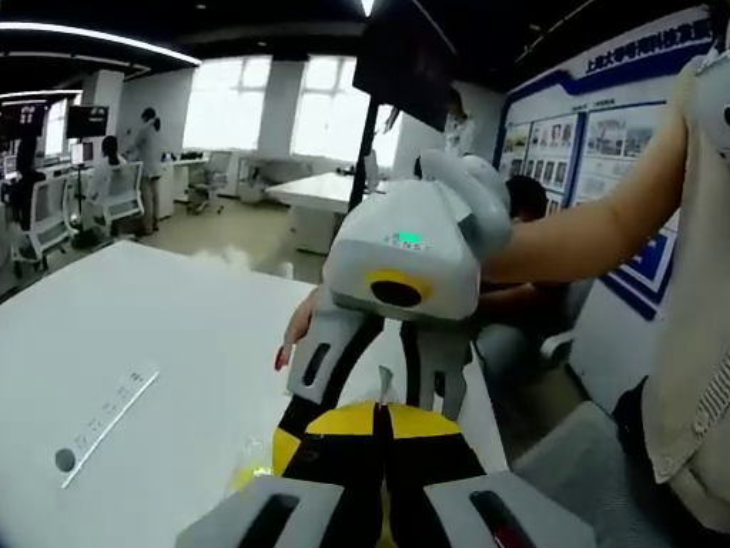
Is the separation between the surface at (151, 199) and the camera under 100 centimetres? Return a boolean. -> False
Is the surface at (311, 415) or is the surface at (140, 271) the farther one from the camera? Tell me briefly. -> The surface at (140, 271) is further.
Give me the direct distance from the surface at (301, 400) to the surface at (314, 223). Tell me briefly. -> That's roughly 320.1 centimetres.
